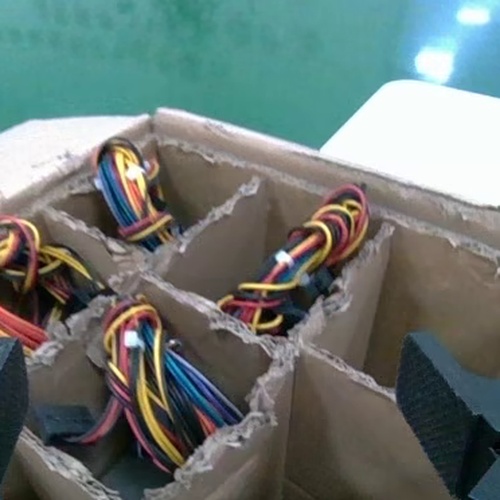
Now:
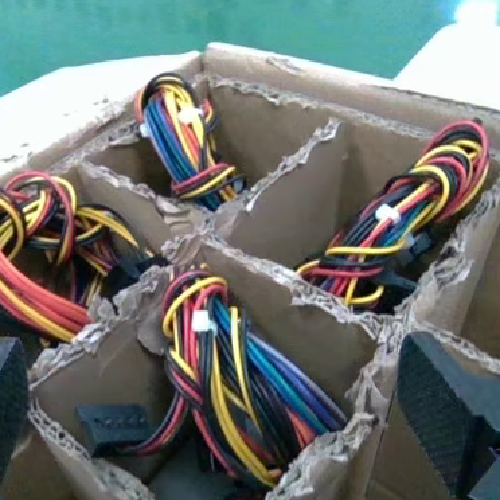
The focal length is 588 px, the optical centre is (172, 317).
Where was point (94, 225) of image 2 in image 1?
[54, 260]
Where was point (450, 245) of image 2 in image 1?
[336, 283]
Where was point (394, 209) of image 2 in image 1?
[289, 254]
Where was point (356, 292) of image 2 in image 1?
[261, 319]
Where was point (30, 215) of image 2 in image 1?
[0, 252]
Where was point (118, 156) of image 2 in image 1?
[77, 202]
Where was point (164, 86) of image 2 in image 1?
[115, 148]
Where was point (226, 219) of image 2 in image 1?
[162, 259]
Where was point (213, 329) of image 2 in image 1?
[140, 346]
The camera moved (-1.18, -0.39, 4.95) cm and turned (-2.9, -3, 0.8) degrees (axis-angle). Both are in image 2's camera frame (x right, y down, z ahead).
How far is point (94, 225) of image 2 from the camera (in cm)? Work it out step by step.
Match in image 1: (54, 260)
Lens distortion: small
Without the rotation = (54, 260) rotated by (2.9, 3, -0.8) degrees = (84, 232)
Disparity in x = 84 - 94 = -10 px
Pixels from centre = 84 - 172 = -88 px
Depth = (focal length * move right - pixels from centre * move ahead) / disparity = (588 * (-1.18) - (-88) * 4.95) / (-10) = (-693.84 - (-435.6)) / (-10) = -258.24 / (-10) = 25.8 cm
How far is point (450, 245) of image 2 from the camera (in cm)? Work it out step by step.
Match in image 1: (336, 283)
Lens distortion: small
Without the rotation = (336, 283) rotated by (2.9, 3, -0.8) degrees = (370, 250)
Disparity in x = 370 - 450 = -80 px
Pixels from centre = 370 - 172 = 198 px
Depth = (focal length * move right - pixels from centre * move ahead) / disparity = (588 * (-1.18) - 198 * 4.95) / (-80) = (-693.84 - 980.1) / (-80) = -1673.94 / (-80) = 20.9 cm
